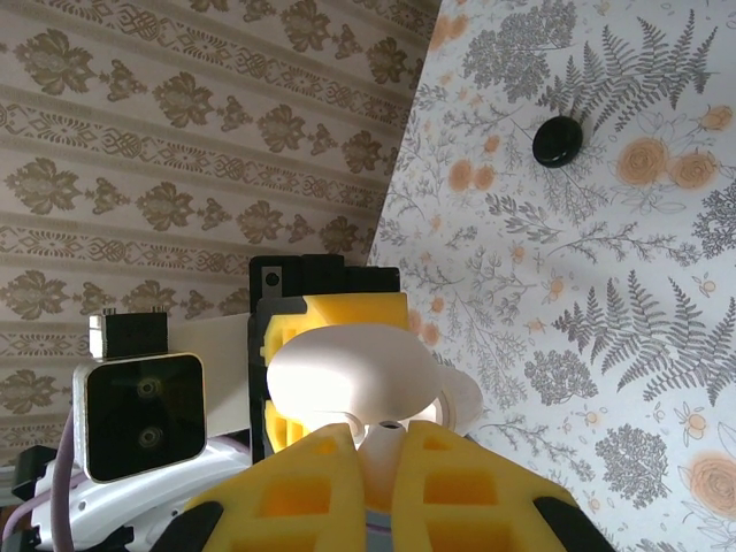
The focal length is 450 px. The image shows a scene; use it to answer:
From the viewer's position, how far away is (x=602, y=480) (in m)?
0.379

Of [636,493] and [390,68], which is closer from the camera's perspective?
[636,493]

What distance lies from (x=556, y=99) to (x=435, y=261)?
0.758 ft

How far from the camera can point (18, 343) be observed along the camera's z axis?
1.901ft

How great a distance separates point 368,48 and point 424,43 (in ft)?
0.339

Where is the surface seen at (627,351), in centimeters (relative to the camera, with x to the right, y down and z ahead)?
(21.4, 6.3, 37.2)

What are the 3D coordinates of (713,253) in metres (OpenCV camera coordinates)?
(0.252, -0.016, 0.327)

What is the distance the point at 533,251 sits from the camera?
0.459 metres

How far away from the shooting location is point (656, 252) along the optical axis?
36.0 cm

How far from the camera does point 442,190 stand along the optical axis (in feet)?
1.911

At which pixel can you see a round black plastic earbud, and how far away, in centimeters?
(558, 140), 42.3 centimeters

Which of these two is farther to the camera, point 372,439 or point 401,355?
point 401,355

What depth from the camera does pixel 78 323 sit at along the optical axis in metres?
0.607

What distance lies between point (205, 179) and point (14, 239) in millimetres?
236

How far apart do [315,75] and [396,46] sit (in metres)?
0.141

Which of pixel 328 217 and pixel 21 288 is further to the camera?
pixel 328 217

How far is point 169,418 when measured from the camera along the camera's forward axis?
0.606ft

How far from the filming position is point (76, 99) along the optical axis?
519 millimetres
